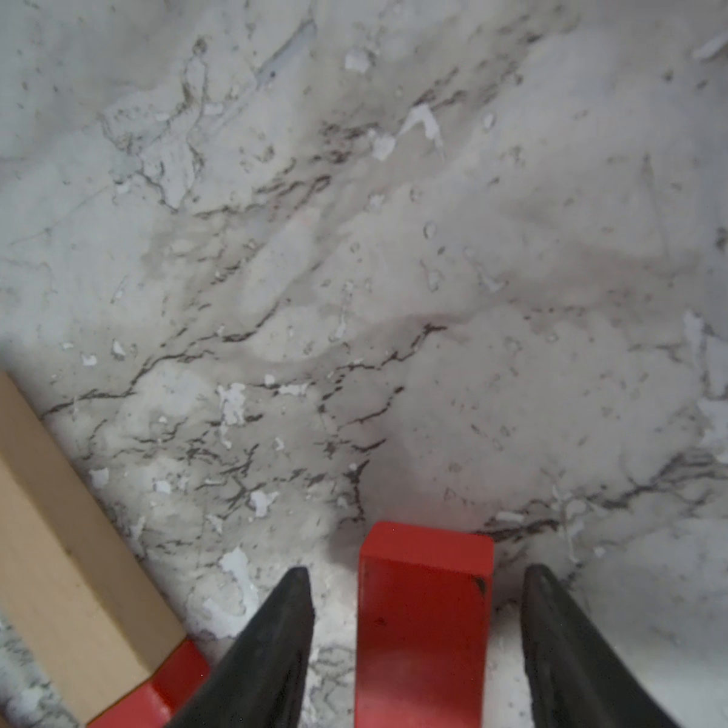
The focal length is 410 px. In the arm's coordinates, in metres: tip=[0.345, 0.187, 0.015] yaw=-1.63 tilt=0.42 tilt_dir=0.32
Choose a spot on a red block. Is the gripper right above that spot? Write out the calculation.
Red block: at (424, 569)
Going straight down, the gripper lands at: (408, 594)
Gap right in the image ≈ 0.004 m
Gap up in the image ≈ 0.010 m
Image right, in the arm's axes = (cos(yaw), sin(yaw)) = (cos(-1.63), sin(-1.63)) = (-0.059, -0.998)
Image up, in the arm's axes = (-sin(yaw), cos(yaw)) = (0.998, -0.059)
Move = gap right × image right + gap up × image up = 0.004 × (-0.059, -0.998) + 0.010 × (0.998, -0.059) = (0.010, -0.005) m
New position = tip + move = (0.345, 0.187) + (0.010, -0.005) = (0.355, 0.182) m
Length of the move = √(0.010² + (-0.005)²) = 0.011 m
Lined up (within 0.02 m)? 0.011 < 0.02, so yes
